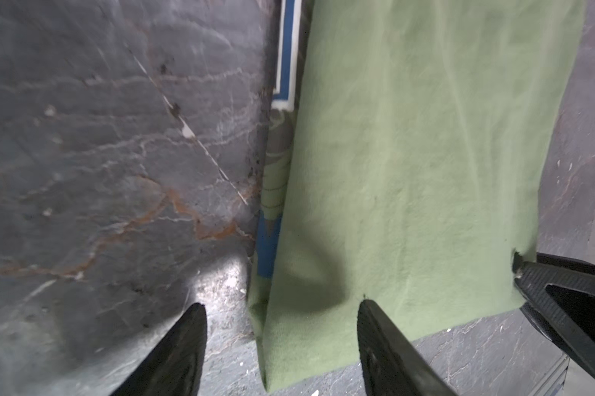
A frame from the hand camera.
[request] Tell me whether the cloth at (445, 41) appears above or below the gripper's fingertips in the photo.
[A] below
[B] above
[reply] B
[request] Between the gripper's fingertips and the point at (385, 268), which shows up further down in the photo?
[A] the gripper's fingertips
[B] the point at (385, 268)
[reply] A
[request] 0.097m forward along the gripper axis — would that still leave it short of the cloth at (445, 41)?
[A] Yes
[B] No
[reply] B
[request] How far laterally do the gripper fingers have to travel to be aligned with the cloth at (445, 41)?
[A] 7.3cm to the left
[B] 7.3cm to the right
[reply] B
